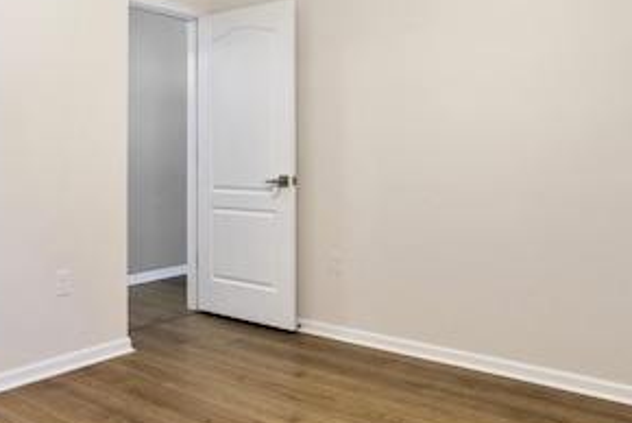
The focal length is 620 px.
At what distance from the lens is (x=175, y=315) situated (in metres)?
4.53

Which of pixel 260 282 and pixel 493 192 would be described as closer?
pixel 493 192

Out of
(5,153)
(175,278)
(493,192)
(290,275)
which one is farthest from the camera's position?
(175,278)

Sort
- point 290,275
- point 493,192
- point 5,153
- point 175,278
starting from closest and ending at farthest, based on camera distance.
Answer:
point 5,153, point 493,192, point 290,275, point 175,278

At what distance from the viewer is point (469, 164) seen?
3512mm

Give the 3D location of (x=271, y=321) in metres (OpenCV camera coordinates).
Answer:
(-0.32, 0.72, 4.21)

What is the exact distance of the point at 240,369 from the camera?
345 cm

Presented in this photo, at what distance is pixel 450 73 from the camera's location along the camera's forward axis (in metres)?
3.53

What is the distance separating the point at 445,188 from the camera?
3603 mm

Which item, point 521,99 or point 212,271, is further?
point 212,271

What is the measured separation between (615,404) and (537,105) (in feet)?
4.81

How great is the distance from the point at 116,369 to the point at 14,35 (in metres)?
1.84

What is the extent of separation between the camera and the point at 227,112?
4.28 m

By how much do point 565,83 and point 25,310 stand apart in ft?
9.72

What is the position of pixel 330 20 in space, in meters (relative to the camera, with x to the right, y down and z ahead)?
(0.08, -1.24, 3.92)

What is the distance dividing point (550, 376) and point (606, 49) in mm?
1649

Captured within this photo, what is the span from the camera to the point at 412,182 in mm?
3712

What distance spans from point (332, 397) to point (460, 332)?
0.92 m

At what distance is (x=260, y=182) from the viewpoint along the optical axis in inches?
163

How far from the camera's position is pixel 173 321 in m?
4.36

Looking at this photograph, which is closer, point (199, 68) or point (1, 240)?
point (1, 240)

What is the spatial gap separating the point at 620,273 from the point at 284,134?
6.63ft

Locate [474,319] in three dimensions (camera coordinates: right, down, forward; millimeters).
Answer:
(842, 573, 3581)
